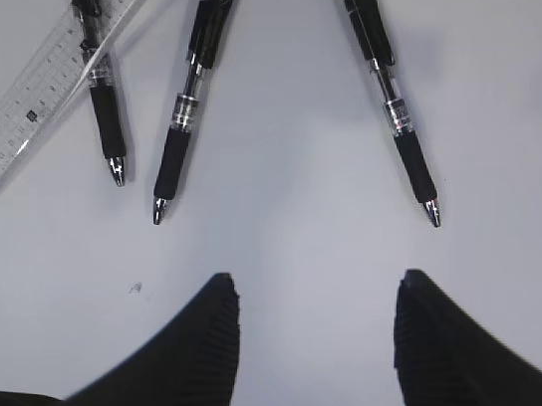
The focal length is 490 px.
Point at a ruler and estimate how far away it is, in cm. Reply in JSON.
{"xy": [58, 70], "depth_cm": 25.9}
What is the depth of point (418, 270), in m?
0.276
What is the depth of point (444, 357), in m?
0.082
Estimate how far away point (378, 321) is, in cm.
28.1
